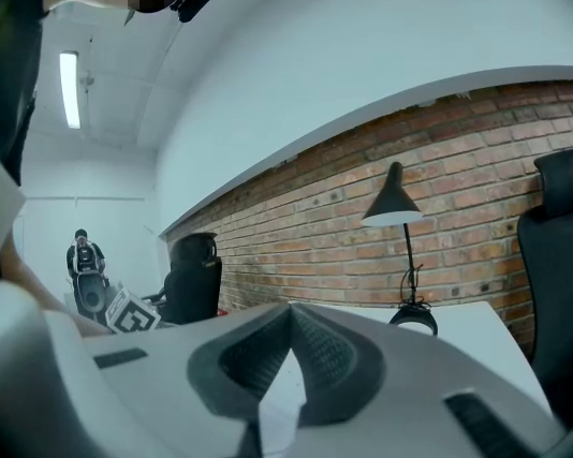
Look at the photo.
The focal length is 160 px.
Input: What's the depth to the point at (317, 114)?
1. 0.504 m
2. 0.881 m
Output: 1
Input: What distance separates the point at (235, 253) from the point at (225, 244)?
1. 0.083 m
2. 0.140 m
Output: 2
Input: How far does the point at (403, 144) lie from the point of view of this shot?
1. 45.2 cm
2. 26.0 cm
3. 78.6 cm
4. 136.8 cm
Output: 1
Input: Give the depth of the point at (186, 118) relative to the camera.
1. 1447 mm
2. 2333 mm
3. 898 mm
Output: 1
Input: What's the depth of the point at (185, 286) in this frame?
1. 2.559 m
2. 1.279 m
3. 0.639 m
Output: 3
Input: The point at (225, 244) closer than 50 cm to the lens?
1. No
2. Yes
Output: 1
